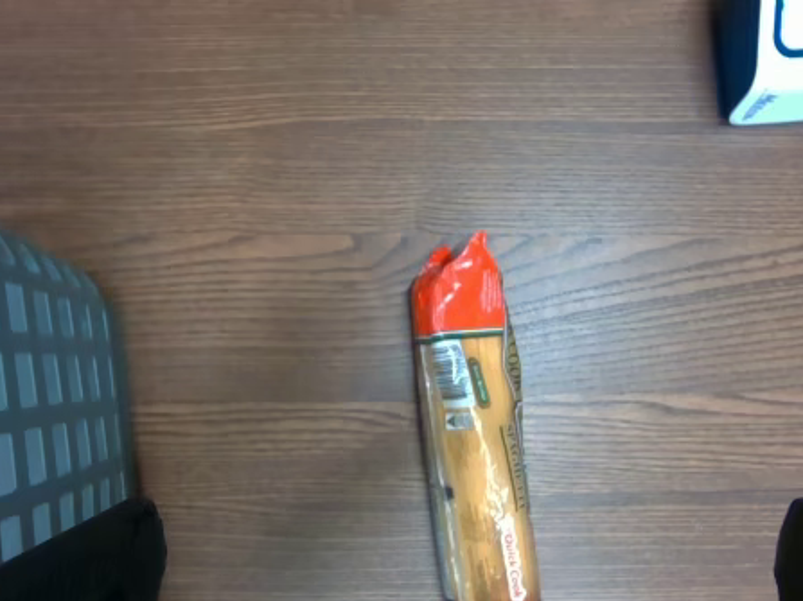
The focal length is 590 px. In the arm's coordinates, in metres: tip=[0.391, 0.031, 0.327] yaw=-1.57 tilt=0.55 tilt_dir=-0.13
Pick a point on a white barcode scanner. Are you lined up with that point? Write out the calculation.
White barcode scanner: at (800, 45)
Spot straight below the gripper: (425, 415)
Error right in the picture ~ 0.251 m
Error up in the picture ~ 0.254 m
Picture right, in the arm's axes = (cos(yaw), sin(yaw)) = (cos(-1.57), sin(-1.57)) = (0.001, -1.000)
Picture up, in the arm's axes = (-sin(yaw), cos(yaw)) = (1.000, 0.001)
Move = error right * picture right + error up * picture up = 0.251 * (0.001, -1.000) + 0.254 * (1.000, 0.001) = (0.254, -0.251) m
New position = tip + move = (0.391, 0.031) + (0.254, -0.251) = (0.645, -0.220) m
Distance to move = sqrt(0.254**2 + (-0.251)**2) = 0.357 m
Lined up (within 0.02 m)? 0.357 >= 0.02, so no
